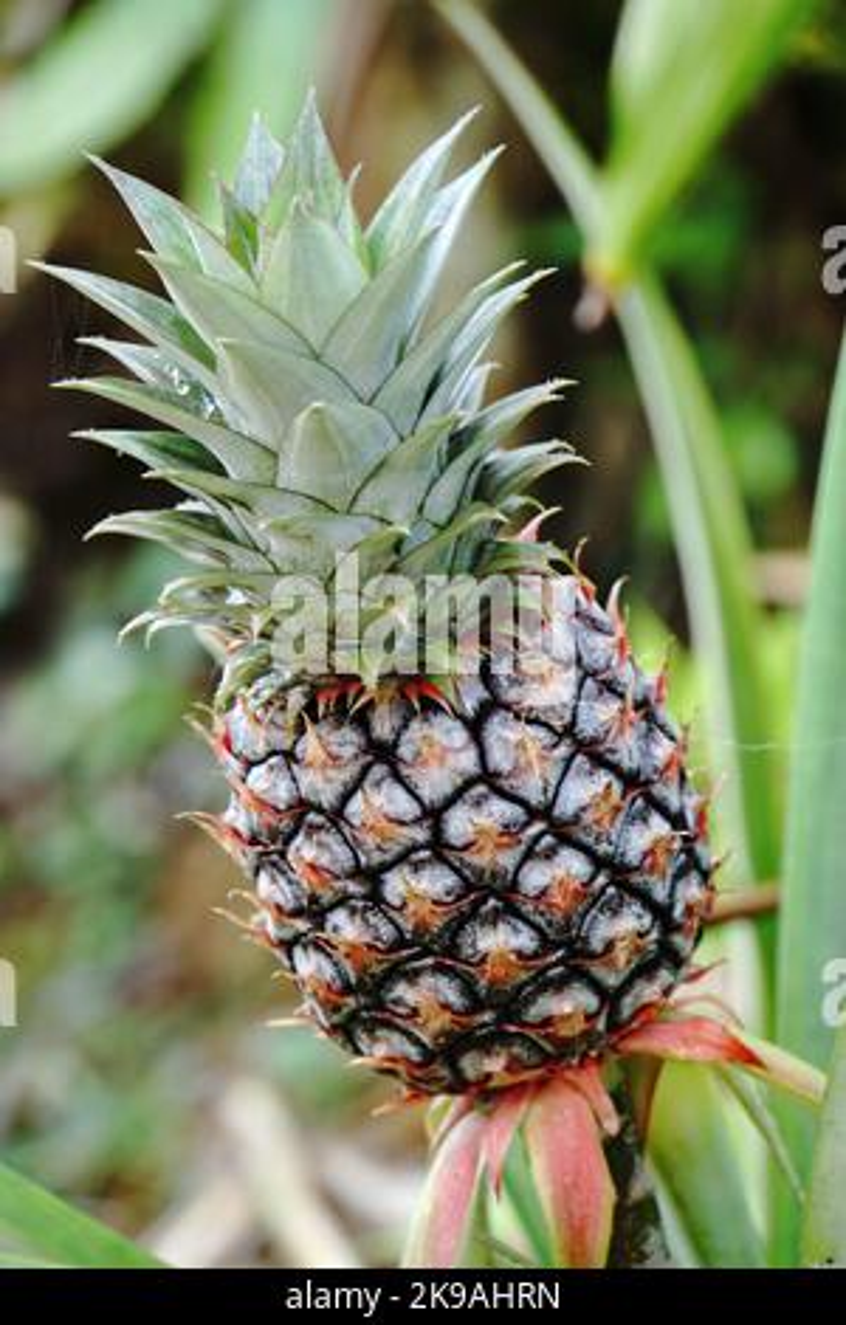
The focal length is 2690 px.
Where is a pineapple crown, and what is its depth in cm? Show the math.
Pixel: (314, 390)
Edges: (258, 119), (376, 672)
Span in the image = √((376 − 258)² + (672 − 119)²) = 565 px
Physical span ≈ 13.9 cm
Distance = focal length × physical span / span in the image = 2690 × 13.9 / 565 = 66.2 cm
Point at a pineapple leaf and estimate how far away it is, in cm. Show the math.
Pixel: (187, 424)
Edges: (60, 381), (274, 469)
Span in the image = √((274 − 60)² + (469 − 381)²) = 231 px
Physical span ≈ 5.7 cm
Distance = focal length × physical span / span in the image = 2690 × 5.7 / 231 = 66.4 cm
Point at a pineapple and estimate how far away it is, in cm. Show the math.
Pixel: (368, 768)
Edges: (249, 142), (545, 1072)
Span in the image = √((545 − 249)² + (1072 − 142)²) = 976 px
Physical span ≈ 24.2 cm
Distance = focal length × physical span / span in the image = 2690 × 24.2 / 976 = 66.7 cm
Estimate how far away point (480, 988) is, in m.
0.672
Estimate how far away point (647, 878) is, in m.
0.679
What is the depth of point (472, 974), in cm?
66.9
